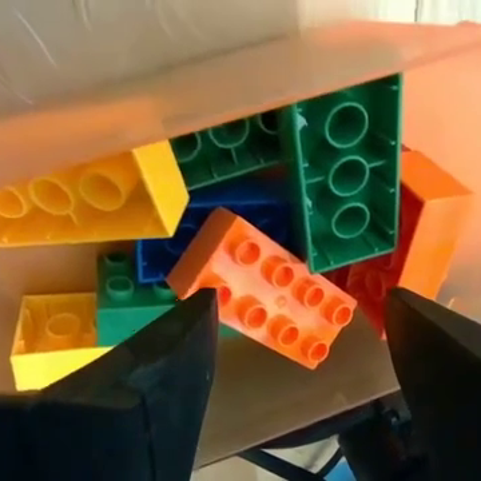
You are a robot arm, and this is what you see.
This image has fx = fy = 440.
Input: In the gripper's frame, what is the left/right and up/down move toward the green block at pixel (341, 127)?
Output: right by 1 centimetre, up by 4 centimetres
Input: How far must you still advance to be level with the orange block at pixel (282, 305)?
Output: about 4 centimetres
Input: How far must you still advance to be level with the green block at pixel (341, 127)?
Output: about 3 centimetres
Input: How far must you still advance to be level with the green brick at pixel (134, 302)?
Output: about 4 centimetres
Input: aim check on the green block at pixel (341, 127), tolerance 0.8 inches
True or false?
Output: false
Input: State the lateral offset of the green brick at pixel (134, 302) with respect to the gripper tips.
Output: left by 6 centimetres
